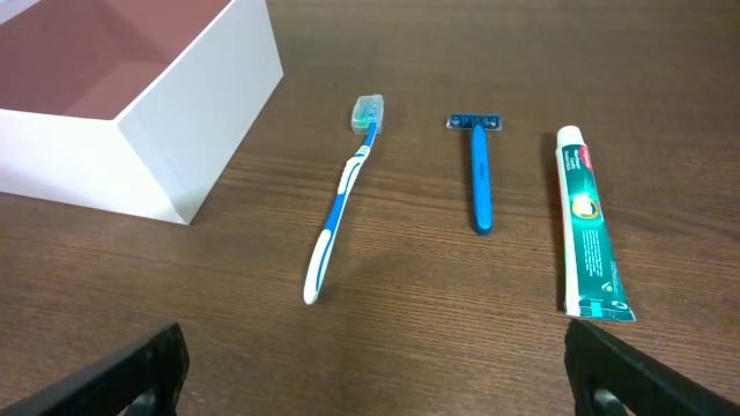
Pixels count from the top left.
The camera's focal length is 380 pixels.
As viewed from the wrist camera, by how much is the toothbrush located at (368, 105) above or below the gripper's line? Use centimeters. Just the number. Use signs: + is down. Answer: -1.6
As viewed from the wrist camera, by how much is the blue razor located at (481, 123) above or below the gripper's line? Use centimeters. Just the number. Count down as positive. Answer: -0.6
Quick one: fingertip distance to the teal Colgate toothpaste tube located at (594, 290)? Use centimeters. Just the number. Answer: 17.1
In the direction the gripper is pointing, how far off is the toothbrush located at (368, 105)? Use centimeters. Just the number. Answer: 26.0
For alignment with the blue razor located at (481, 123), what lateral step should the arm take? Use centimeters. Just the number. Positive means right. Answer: 9.2
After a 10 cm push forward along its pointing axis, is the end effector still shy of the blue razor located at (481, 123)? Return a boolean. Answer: true
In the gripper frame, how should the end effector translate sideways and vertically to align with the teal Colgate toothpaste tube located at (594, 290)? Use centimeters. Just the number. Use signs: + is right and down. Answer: 12.7, 5.8
